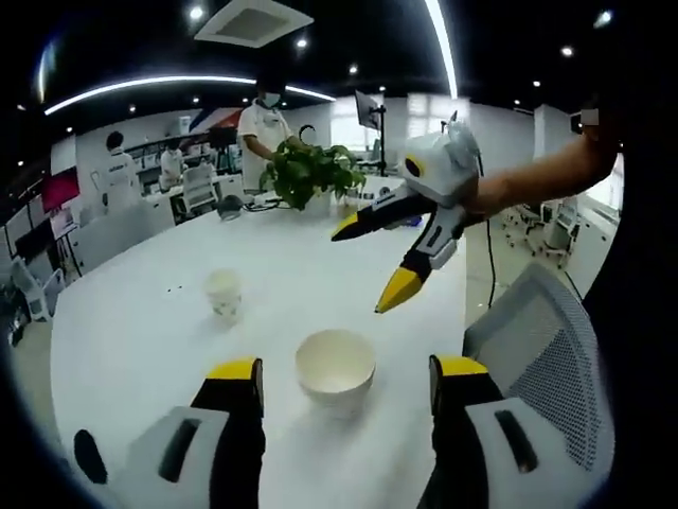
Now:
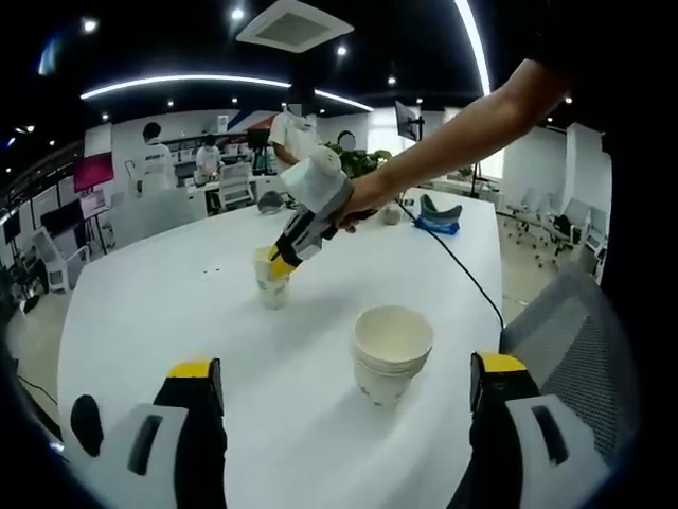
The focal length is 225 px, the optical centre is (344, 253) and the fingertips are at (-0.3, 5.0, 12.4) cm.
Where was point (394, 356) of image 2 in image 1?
[337, 380]
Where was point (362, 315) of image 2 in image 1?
[304, 341]
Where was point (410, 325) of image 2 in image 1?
[350, 349]
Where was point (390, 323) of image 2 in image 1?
[330, 350]
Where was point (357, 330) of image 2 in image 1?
[297, 358]
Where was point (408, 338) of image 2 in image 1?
[349, 363]
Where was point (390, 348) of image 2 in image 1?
[332, 372]
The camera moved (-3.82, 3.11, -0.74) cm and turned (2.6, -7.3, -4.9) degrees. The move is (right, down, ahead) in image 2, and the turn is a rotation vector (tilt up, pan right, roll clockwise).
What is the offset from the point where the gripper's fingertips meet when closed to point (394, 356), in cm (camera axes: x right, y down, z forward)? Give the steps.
In image 1: (337, 380)
Lens distortion: too large to triangulate
Estimated depth ≈ 18.3 cm
Right of the camera ≈ 4.6 cm
Down from the camera ≈ 9.2 cm
From the fingertips = (right, down, depth) - fingertips = (4.6, 9.2, 18.3) - (-0.3, 5.0, 12.4) = (4.9, 4.2, 5.9) cm
Between the fingers? no
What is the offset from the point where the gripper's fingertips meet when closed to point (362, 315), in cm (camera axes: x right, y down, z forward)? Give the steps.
In image 1: (304, 341)
Lens distortion: too large to triangulate
Estimated depth ≈ 20.9 cm
Right of the camera ≈ 1.8 cm
Down from the camera ≈ 5.9 cm
From the fingertips = (right, down, depth) - fingertips = (1.8, 5.9, 20.9) - (-0.3, 5.0, 12.4) = (2.1, 0.9, 8.5) cm
Between the fingers? no
